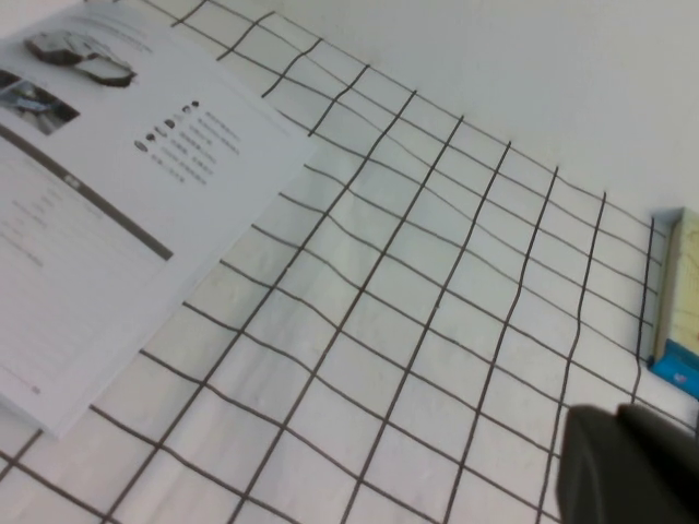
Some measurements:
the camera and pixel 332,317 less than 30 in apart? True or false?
true

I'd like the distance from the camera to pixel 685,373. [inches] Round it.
18 in

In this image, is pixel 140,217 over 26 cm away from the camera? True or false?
true

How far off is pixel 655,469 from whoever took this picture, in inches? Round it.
4 in

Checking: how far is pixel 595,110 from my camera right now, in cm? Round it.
55 cm

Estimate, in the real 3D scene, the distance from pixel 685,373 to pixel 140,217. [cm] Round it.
37 cm

